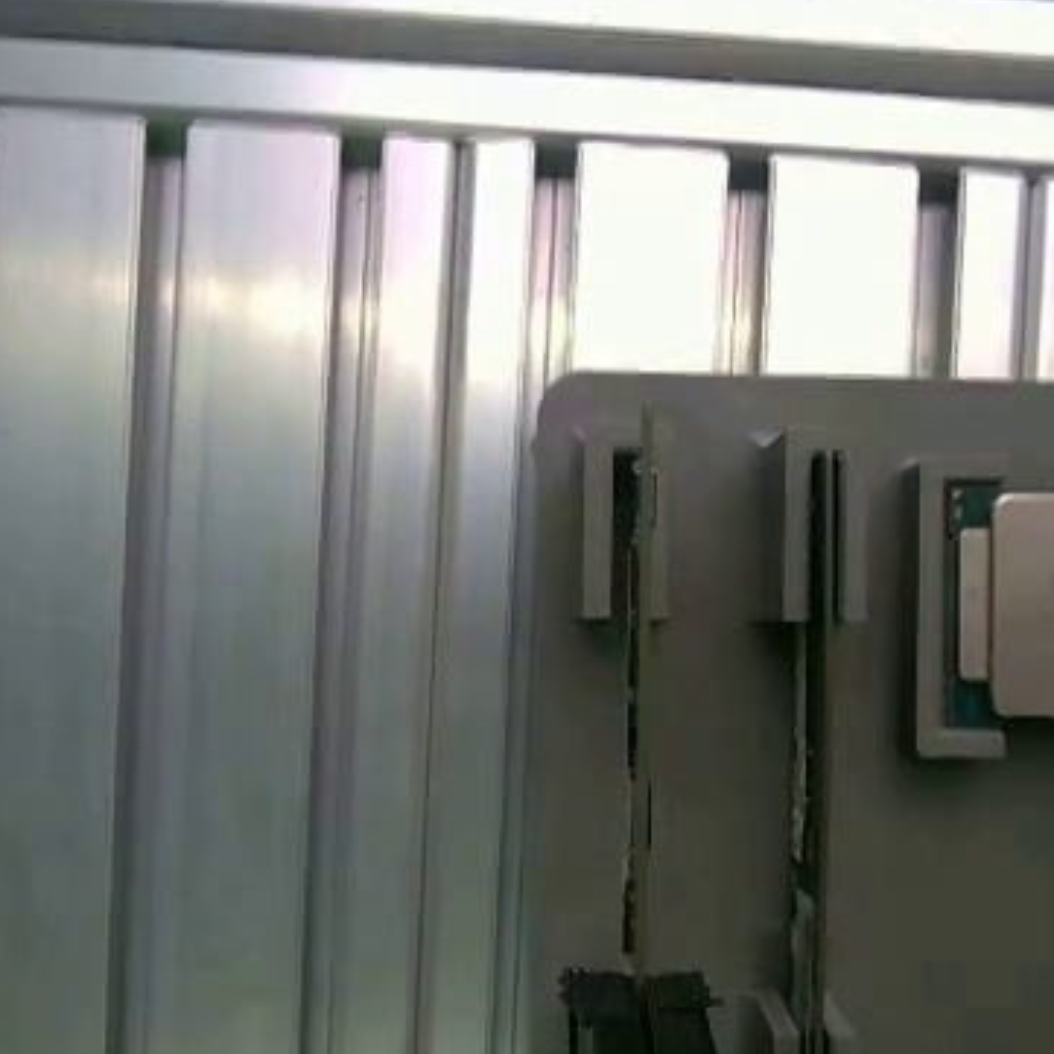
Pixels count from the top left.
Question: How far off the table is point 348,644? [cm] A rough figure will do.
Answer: about 0 centimeters

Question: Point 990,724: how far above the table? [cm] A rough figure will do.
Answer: about 2 centimeters

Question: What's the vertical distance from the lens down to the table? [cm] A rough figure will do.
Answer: about 24 centimeters

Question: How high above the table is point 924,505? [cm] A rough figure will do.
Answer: about 2 centimeters

